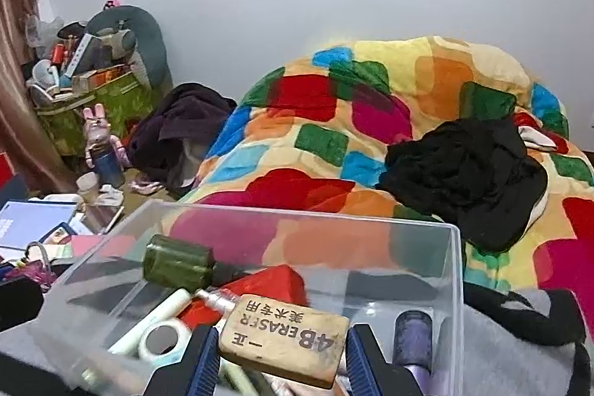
**What's the distance between the bin near (454, 265) and the tan eraser near (284, 342) in m?**
around 0.134 meters

**Do you know how wide the green bottle near (177, 262) is in m?**
around 0.041 meters

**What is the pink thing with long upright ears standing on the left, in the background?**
It looks like a pink rabbit figure.

**How far does the camera sit from the tan eraser near (284, 342) in m?**
around 0.116 meters

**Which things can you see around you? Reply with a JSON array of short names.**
["eraser", "clear plastic box", "dark green bottle", "purple tube", "roll of white tape", "colourful patchwork blanket", "black clothing", "pink rabbit figure", "curtain"]

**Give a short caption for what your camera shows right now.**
Gripper holding a 4B eraser over a clear box

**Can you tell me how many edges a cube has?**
A cube has twelve edges.

